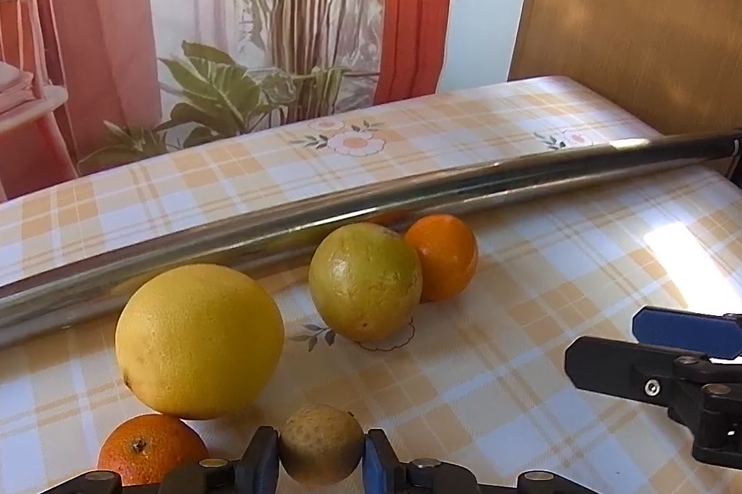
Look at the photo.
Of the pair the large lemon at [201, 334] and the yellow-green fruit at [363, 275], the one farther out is the yellow-green fruit.
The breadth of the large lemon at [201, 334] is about 57 mm.
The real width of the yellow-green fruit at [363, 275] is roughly 45 mm.
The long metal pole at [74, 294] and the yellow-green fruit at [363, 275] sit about 122 mm from each other.
